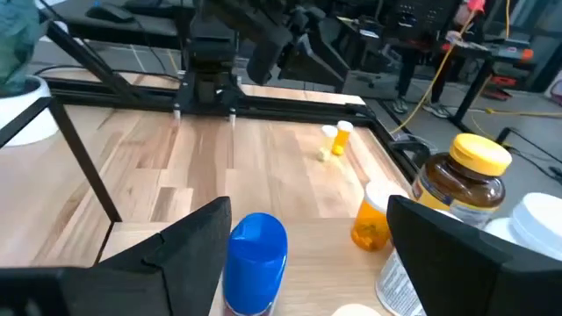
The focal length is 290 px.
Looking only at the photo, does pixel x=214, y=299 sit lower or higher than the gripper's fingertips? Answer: In the photo, pixel x=214, y=299 appears lower than the gripper's fingertips.
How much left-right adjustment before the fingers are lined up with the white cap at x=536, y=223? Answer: That's 0.156 m right.
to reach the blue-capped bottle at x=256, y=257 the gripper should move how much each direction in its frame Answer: I'd say 0.029 m left, 0.062 m down and 0.045 m forward.
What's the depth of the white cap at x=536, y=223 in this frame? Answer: 0.189 m, roughly.
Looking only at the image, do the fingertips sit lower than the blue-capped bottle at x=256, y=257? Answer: No.
